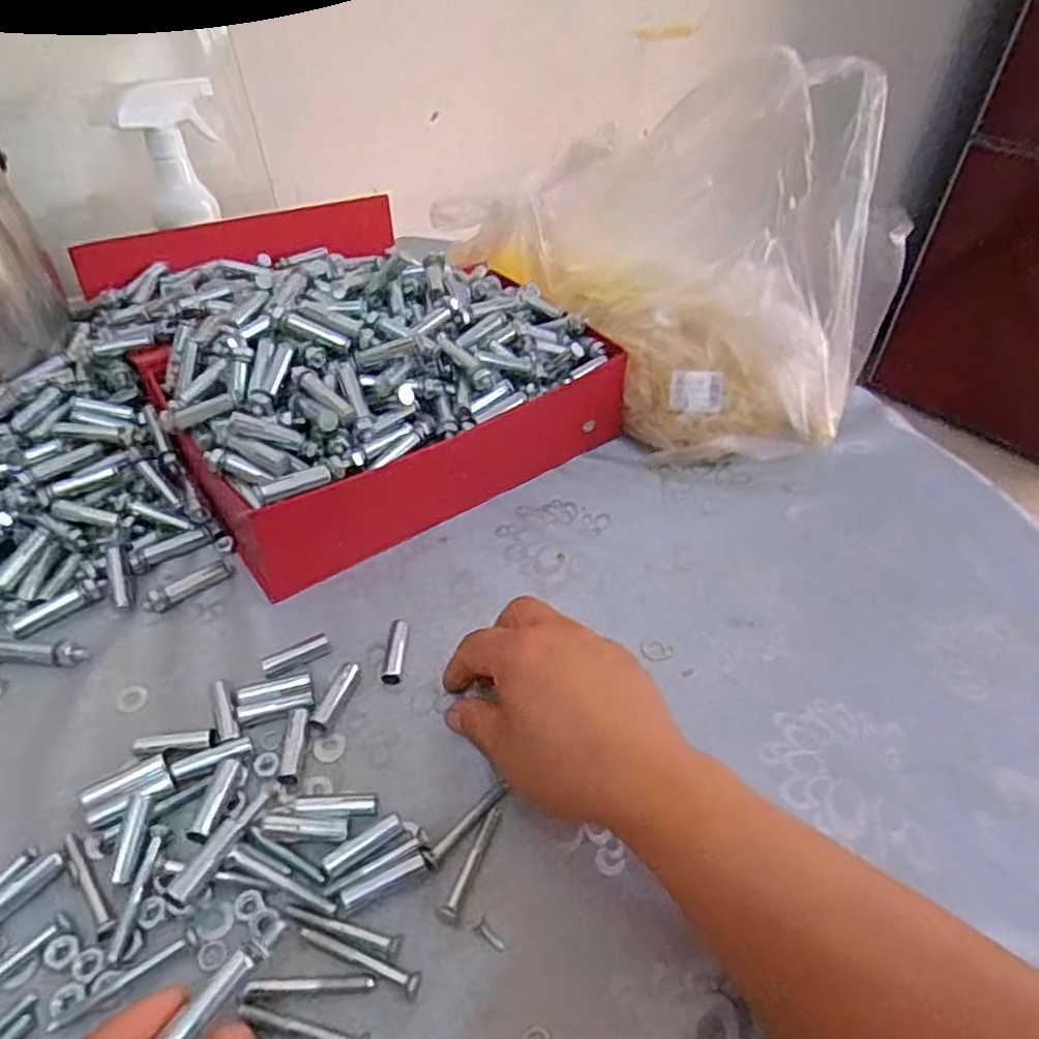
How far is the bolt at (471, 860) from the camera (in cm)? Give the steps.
Edge pixels: (497, 805), (448, 924)
Physical size ≈ 6.0 cm
Apparent size = √((497 - 448)² + (924 - 805)²) = 129 px
Focal length ≈ 720 px
Distance from the camera = focal length × physical size / apparent size = 720 × 6.0 / 129 = 33.5 cm
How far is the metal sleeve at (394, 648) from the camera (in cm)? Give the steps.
Edge pixels: (400, 618), (389, 685)
Physical size ≈ 3.9 cm
Apparent size = √((400 - 389)² + (685 - 618)²) = 68 px
Distance from the camera = focal length × physical size / apparent size = 720 × 3.9 / 68 = 41.3 cm
